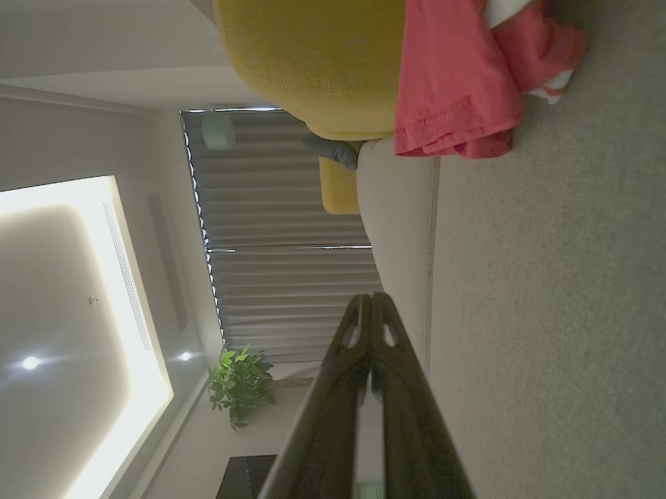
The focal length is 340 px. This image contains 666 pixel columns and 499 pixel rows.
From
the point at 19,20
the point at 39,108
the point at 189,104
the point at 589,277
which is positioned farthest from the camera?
the point at 189,104

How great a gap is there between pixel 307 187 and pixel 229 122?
96.8cm

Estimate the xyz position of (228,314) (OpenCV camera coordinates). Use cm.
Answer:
(-124.2, 79.2, 419.2)

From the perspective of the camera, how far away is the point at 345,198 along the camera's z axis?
3.005 meters

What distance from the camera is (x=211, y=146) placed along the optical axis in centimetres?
358.0

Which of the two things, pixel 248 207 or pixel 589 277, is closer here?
pixel 589 277

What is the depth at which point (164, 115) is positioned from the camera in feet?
11.875

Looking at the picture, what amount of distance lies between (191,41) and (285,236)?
2353 millimetres

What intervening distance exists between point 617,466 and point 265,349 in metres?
4.436

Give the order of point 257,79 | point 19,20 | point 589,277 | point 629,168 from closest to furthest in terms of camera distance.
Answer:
1. point 629,168
2. point 589,277
3. point 257,79
4. point 19,20

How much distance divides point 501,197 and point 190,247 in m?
4.039

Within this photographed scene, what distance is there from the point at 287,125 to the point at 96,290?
2277 millimetres

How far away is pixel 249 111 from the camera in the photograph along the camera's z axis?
3.675 metres

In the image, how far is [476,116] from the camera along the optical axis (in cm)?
17.4

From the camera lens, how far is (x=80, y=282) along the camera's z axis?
2535mm

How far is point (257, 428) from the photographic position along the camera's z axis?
3.249 meters

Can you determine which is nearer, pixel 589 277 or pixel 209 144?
pixel 589 277

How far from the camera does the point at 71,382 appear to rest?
2.178 m

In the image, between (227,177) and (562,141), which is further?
(227,177)

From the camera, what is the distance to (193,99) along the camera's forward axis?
3.003m

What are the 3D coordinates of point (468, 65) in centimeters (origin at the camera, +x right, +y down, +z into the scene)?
(6.5, -8.8, 16.3)

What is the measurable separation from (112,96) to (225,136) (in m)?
1.029

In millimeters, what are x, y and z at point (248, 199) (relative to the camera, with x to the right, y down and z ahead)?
(-905, -532, 3890)
